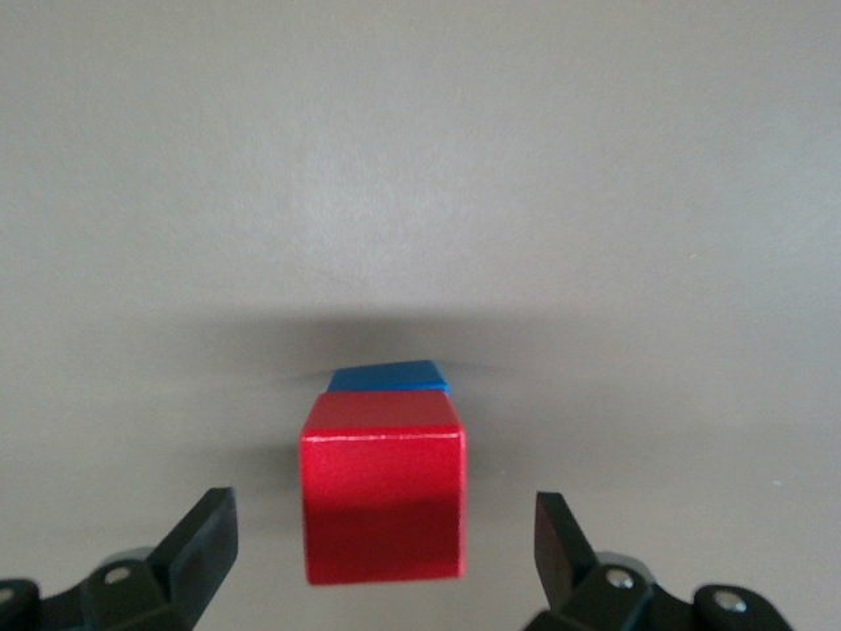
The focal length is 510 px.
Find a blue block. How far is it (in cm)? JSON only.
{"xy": [388, 379], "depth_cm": 21.6}
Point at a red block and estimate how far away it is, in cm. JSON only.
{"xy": [383, 500], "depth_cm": 15.1}
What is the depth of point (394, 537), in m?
0.153
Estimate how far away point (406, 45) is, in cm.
23.1
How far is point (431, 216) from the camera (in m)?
0.240
